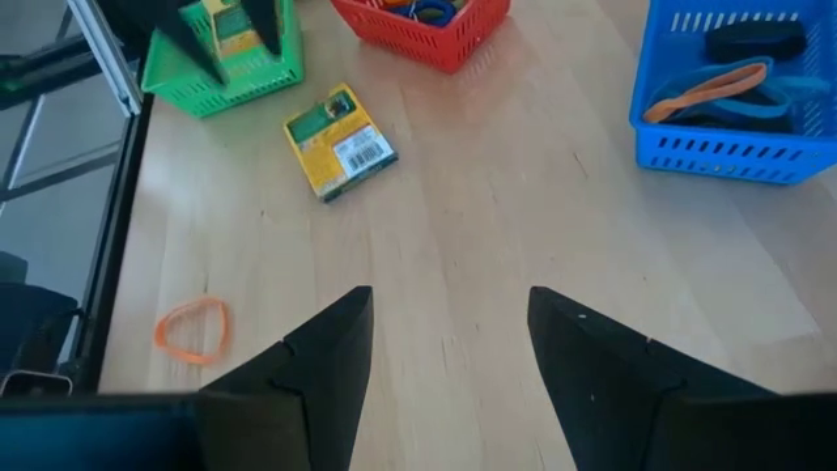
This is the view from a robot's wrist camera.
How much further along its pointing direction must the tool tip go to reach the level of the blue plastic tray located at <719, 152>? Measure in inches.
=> Around 6 inches to go.
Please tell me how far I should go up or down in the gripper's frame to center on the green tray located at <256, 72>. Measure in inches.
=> Shift 2 inches up.
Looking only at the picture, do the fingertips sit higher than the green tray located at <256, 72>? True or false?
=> False.
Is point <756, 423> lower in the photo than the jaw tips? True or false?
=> True.
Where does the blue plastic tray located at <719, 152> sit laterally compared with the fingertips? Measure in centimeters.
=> 16 centimeters to the right, approximately.
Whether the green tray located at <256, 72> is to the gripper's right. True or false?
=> False.
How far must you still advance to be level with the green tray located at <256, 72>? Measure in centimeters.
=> Looks like 33 centimeters.
